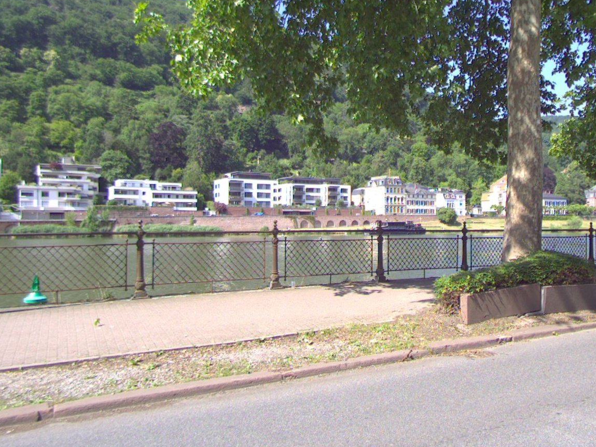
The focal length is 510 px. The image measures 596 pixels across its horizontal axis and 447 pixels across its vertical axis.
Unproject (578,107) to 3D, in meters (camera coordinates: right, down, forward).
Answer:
(12.24, -4.88, 21.10)

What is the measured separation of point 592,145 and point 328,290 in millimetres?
17872

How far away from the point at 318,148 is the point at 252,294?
295 centimetres

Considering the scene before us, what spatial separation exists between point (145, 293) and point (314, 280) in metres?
3.33

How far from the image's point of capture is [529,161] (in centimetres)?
851

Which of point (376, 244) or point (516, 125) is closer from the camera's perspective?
point (516, 125)

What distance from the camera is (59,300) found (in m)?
8.58

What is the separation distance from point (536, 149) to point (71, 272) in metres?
8.08

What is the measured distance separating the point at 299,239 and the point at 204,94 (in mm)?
3706

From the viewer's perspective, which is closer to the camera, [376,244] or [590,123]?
[376,244]

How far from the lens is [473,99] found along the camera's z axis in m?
16.6

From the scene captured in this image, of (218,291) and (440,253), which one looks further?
(440,253)

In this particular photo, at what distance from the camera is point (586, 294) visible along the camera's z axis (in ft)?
26.5

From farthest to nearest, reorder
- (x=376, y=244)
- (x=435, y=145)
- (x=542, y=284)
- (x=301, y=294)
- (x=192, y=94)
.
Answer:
(x=435, y=145) > (x=376, y=244) > (x=301, y=294) > (x=192, y=94) > (x=542, y=284)

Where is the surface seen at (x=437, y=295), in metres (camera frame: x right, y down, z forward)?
(2.06, 1.03, 7.39)

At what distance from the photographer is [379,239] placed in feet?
37.2

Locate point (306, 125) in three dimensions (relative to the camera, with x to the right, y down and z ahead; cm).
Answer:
(19, -186, 1007)

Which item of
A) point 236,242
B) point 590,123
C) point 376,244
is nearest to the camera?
point 236,242

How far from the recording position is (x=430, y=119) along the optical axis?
17904mm

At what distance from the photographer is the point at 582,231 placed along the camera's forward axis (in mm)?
14310

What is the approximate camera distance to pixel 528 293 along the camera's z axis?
24.5 feet

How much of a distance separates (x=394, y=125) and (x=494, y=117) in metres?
3.01

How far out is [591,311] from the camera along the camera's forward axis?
7730 mm
